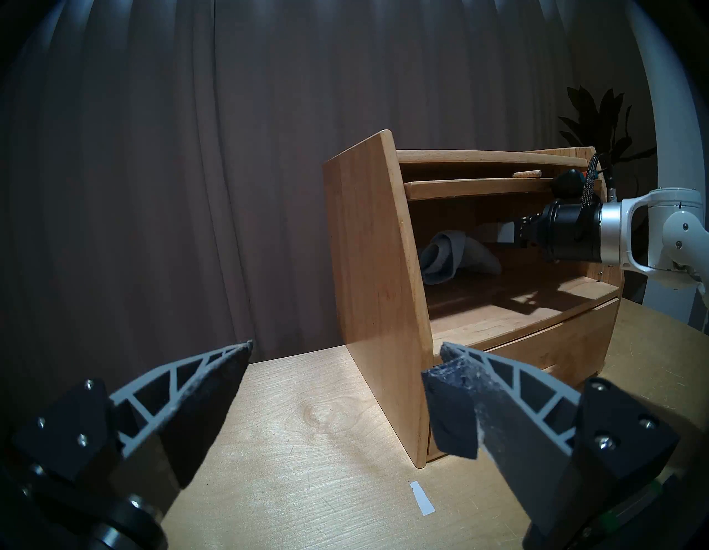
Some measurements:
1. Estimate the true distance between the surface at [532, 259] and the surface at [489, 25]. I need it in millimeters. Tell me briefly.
roughly 1292 mm
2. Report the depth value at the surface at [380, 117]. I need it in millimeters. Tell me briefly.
Depth: 1046 mm.
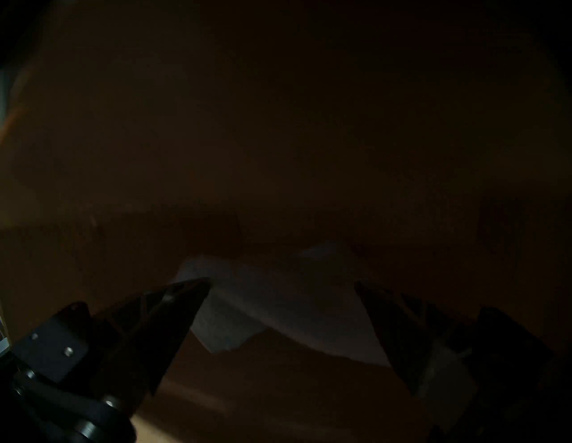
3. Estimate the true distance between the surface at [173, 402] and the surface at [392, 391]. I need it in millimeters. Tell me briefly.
roughly 156 mm
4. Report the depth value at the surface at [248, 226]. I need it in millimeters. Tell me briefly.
Depth: 344 mm.
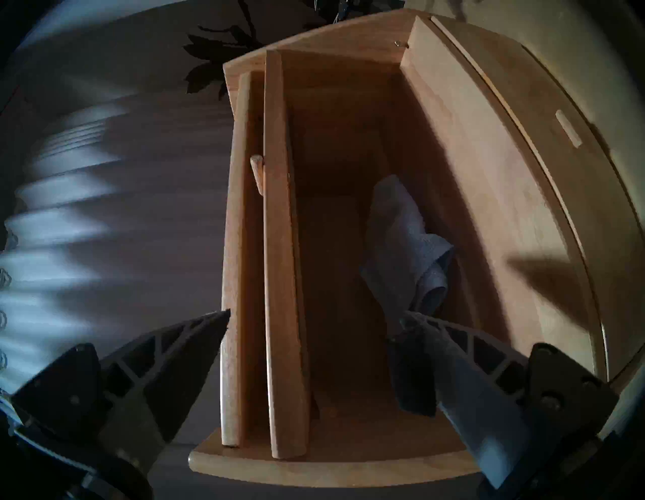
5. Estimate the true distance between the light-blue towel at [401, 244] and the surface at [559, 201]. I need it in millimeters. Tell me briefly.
roughly 144 mm
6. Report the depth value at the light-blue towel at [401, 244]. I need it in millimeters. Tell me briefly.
Depth: 255 mm.
